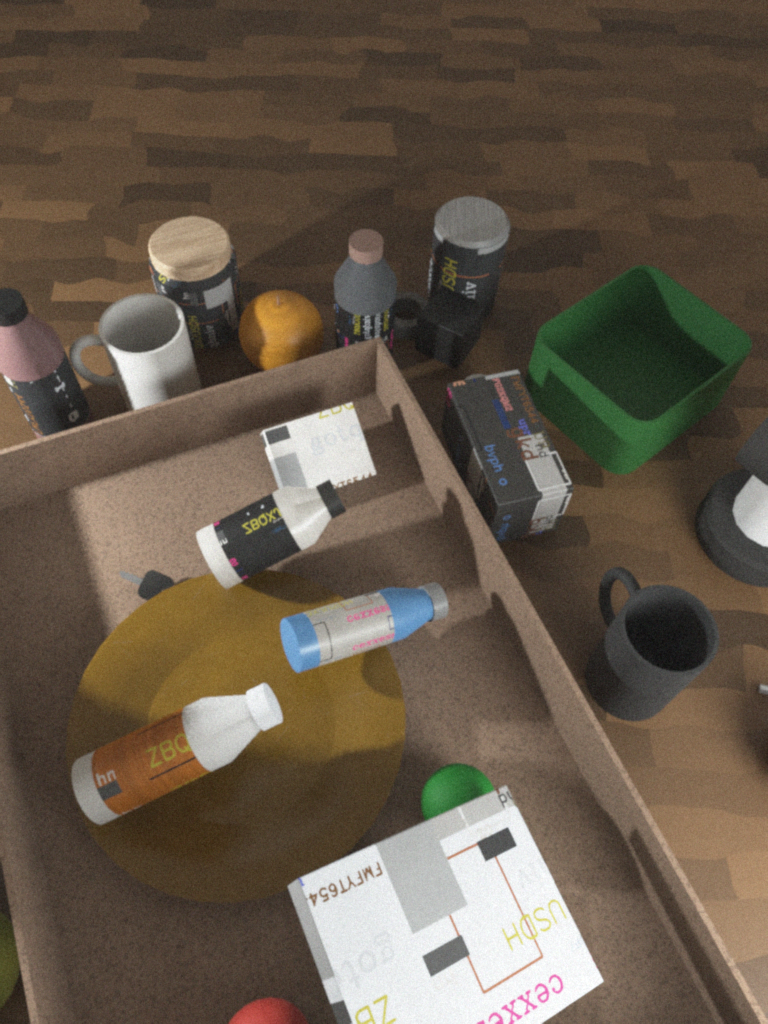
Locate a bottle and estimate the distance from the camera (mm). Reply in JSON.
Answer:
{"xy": [359, 624], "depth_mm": 617}

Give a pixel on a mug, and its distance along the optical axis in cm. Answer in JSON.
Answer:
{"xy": [658, 638], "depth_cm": 66.4}

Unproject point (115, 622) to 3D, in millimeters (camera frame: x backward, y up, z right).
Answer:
(-685, -92, -224)

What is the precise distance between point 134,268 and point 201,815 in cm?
59.3

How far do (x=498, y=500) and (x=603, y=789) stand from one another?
23.6 centimetres

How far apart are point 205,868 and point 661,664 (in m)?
0.390

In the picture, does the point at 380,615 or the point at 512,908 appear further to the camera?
the point at 380,615

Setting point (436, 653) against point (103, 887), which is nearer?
point (103, 887)

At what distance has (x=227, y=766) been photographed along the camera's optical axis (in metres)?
0.623

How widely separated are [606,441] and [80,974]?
1.948 ft

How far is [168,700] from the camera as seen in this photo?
25.52 inches

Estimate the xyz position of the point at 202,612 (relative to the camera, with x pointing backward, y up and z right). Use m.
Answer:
(-0.678, -0.083, -0.150)

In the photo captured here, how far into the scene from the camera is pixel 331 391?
2.601ft

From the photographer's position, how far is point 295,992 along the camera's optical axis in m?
0.552

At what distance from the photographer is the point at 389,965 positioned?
46.4cm

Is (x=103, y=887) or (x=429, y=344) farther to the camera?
(x=429, y=344)

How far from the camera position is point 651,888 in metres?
0.578

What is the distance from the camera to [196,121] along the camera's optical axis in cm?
104.3

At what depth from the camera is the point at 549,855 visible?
601 millimetres
